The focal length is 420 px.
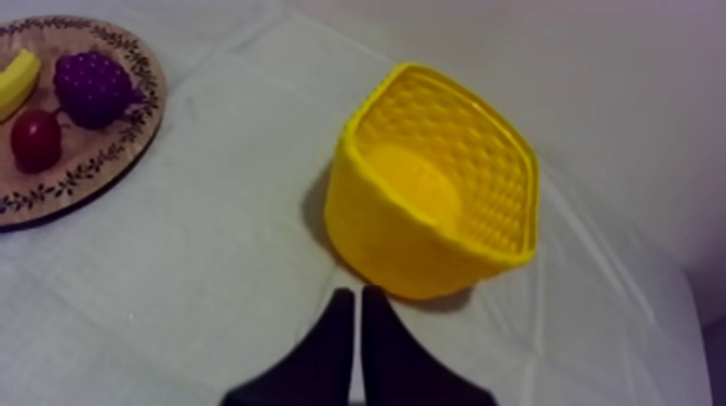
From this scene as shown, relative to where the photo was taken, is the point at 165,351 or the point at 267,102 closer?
the point at 165,351

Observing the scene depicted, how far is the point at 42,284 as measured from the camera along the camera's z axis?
22.3cm

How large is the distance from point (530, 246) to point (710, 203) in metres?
0.593

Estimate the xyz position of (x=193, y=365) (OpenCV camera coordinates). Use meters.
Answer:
(-0.122, 0.109, 0.250)

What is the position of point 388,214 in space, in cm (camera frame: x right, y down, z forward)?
(0.9, 0.7, 28.4)

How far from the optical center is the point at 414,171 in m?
0.471

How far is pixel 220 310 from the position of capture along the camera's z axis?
0.929 feet

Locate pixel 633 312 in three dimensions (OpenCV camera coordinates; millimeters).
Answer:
(385, 162, 524)

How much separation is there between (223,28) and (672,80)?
66.9 centimetres

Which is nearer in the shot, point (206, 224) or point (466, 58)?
point (206, 224)

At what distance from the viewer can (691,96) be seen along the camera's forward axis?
0.522 meters

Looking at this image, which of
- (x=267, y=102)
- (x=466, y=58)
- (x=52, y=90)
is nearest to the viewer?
(x=52, y=90)

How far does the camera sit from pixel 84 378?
20.5 cm

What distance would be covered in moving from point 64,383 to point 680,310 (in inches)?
34.02

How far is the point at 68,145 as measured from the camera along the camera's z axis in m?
0.294

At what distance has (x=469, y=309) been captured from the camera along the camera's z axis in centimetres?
39.0

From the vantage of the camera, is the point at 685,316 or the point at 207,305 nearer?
the point at 207,305

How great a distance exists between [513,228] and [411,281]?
4.48 inches

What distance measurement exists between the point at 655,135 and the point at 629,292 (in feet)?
0.861

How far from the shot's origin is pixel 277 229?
1.142ft

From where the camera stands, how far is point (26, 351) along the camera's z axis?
192mm

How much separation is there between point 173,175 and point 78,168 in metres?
0.086

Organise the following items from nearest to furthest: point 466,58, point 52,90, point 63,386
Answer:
1. point 63,386
2. point 52,90
3. point 466,58
